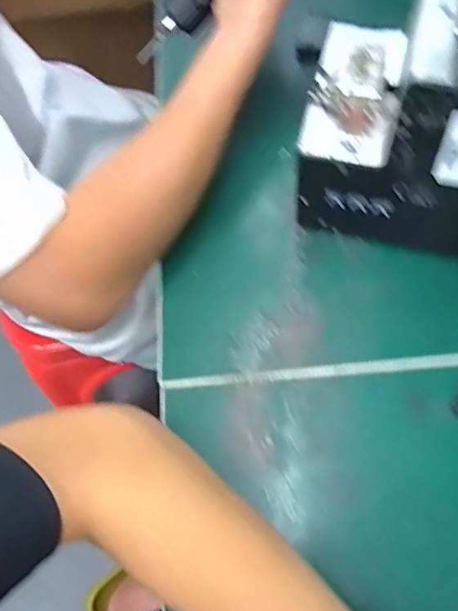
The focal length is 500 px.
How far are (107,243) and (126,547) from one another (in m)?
0.19

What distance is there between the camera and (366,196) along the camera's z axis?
13.62 inches

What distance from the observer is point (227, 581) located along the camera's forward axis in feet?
0.81

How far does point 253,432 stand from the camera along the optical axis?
339mm

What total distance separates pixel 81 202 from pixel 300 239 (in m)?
0.16

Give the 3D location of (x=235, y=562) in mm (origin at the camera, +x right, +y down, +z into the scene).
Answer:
(4, 134, 251)

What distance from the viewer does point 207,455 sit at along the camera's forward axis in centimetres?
33.9

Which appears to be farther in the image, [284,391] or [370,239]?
[370,239]

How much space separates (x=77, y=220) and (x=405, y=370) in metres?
0.24

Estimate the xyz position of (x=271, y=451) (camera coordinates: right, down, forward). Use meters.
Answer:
(0.030, 0.100, 0.331)

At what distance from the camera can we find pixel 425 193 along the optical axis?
326mm

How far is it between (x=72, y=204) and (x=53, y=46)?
0.52 metres

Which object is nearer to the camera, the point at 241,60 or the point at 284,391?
the point at 284,391

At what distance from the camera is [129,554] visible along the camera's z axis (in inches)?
9.83

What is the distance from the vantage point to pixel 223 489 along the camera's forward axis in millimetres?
269

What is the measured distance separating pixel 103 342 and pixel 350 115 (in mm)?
389

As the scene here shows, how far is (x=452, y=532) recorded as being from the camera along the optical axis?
0.971 ft

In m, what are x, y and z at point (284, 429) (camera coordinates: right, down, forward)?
(0.039, 0.086, 0.335)

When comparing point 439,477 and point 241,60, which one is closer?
point 439,477

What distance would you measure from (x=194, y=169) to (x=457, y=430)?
0.843 feet

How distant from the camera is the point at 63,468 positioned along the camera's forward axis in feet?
0.85
